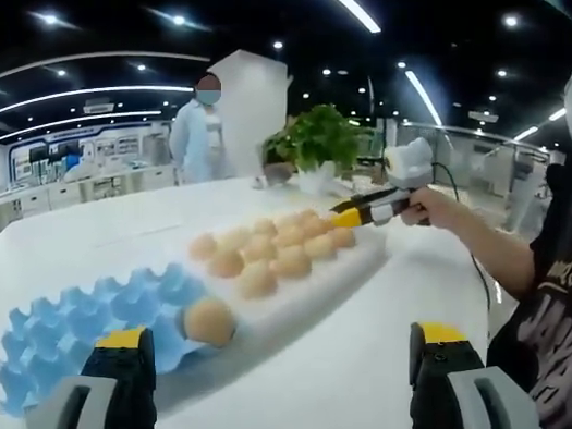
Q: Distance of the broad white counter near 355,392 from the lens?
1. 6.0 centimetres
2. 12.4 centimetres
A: 2
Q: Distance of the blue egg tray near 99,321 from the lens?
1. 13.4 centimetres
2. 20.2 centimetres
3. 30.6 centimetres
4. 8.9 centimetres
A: 1
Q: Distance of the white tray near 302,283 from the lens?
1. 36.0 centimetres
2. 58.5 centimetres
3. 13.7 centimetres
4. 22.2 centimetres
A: 4
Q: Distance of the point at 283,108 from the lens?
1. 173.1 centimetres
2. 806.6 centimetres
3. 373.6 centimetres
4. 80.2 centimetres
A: 3
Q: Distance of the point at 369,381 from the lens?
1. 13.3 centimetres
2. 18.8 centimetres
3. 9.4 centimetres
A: 1
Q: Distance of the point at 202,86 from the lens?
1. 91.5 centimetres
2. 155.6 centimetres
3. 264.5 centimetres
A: 2
